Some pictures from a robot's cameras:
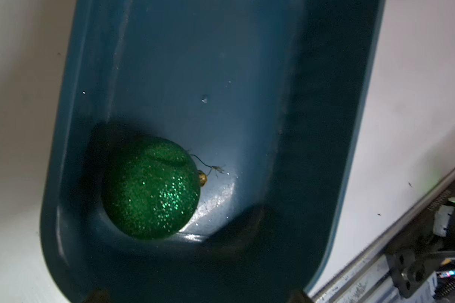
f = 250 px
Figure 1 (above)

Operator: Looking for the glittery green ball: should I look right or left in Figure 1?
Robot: left
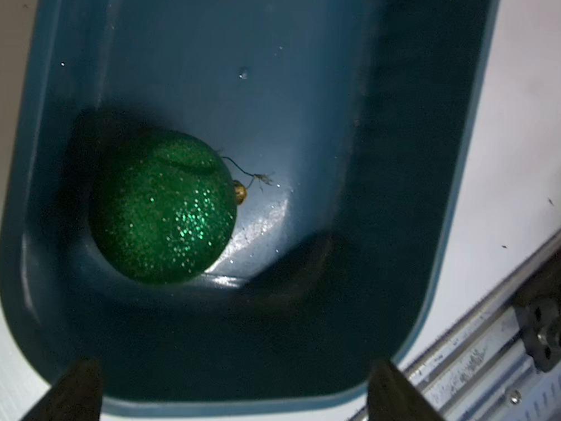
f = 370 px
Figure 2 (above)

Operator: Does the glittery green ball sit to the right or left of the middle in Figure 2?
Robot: left
